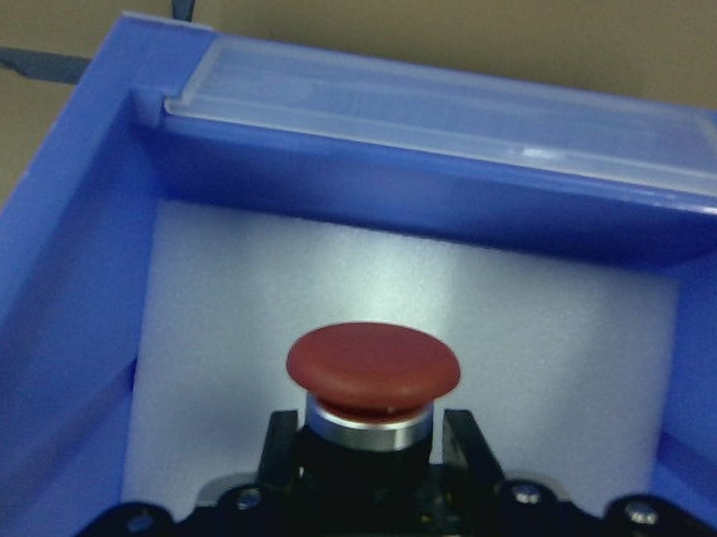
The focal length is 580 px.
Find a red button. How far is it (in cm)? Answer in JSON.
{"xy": [371, 371], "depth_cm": 12.9}
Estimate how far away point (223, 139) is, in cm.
14.9
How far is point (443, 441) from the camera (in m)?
0.153
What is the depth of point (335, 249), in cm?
18.8
